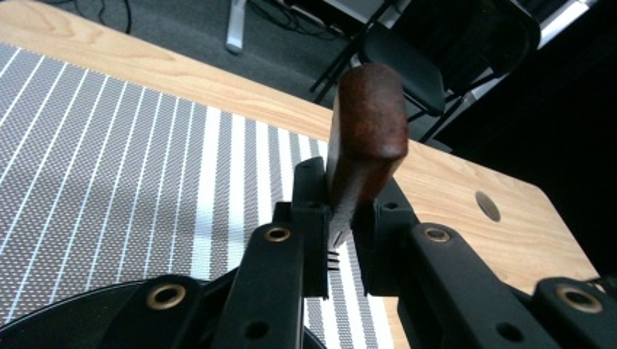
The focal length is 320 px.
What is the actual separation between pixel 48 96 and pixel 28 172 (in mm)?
60

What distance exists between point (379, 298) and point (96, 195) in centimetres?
21.1

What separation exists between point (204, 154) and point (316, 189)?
174 millimetres

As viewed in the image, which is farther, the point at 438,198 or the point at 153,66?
the point at 438,198

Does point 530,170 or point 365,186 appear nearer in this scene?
point 365,186

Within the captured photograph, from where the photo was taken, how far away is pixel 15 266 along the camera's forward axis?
0.150 meters

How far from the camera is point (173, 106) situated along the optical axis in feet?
0.829

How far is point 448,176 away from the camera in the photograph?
0.433 meters

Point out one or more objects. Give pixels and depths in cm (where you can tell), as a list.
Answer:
- brown handle (364, 137): 5.8 cm
- placemat (109, 159): 20.2 cm
- metal tines (333, 259)

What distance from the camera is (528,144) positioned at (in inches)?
50.23

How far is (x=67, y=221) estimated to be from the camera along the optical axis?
0.171 m

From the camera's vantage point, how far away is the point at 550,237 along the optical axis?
1.613 ft

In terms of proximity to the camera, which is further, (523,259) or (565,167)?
(565,167)

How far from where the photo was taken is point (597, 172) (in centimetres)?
108.6

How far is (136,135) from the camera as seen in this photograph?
22.1cm

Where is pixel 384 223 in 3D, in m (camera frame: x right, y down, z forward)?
(0.019, 0.012, 0.078)

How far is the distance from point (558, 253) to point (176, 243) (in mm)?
541

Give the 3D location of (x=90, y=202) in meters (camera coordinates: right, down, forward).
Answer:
(-0.126, 0.016, 0.182)
